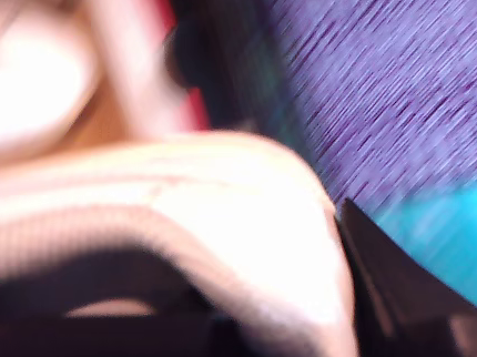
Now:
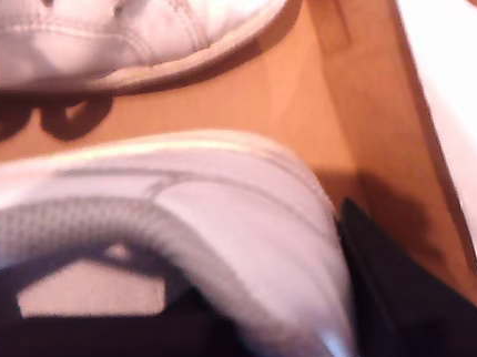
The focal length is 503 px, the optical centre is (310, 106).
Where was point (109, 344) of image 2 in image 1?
on the gripper
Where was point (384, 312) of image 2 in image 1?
on the gripper
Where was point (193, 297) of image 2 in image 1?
on the gripper
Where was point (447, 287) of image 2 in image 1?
on the gripper
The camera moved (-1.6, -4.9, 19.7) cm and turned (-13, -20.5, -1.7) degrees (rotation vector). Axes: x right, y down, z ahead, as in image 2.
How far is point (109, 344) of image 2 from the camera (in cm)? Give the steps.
Match in image 1: it moves with the camera, so can't triangulate
Estimated depth: about 5.4 cm
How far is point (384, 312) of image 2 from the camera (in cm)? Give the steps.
Match in image 1: it moves with the camera, so can't triangulate
Estimated depth: about 8.3 cm
